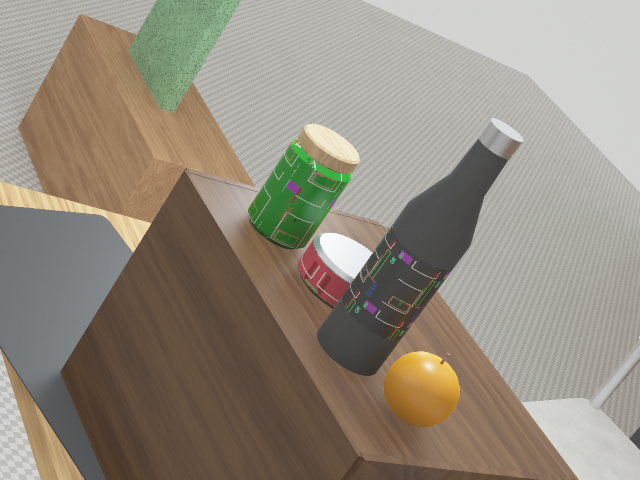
Based on this photo, what's the distance between the jar near (303, 187) and the bottle near (414, 257), in cm? Roughly is fine. Answer in a sentence.
Answer:
The distance from the jar near (303, 187) to the bottle near (414, 257) is 17cm.
does the bottle near (414, 257) sit further than 60cm away from the lens
Answer:
Yes.
Need depth of the jar near (303, 187) from the camera. (in cm) Roughly is fine. Tell me briefly.
Answer:
Measured from the camera, the jar near (303, 187) is 114cm away.
How far away from the viewer does the point at (135, 468) sit, in cm? Roughly is fine. Tell me briefly.
Answer:
The point at (135, 468) lies at roughly 117cm from the camera.
Which is the far one, the point at (95, 349) or the point at (450, 98)? Answer in a sentence.
Answer:
Between the point at (450, 98) and the point at (95, 349), the one that lies farther from the camera is the point at (450, 98).
Work out which of the point at (381, 450) and the point at (290, 47) is closer to the camera. Answer in a sentence.
Answer:
Between the point at (381, 450) and the point at (290, 47), the lens is nearest to the point at (381, 450).
distance camera the point at (124, 314)
(in cm) Roughly is fine. Answer in a sentence.
Answer:
The point at (124, 314) has a depth from the camera of 123cm.
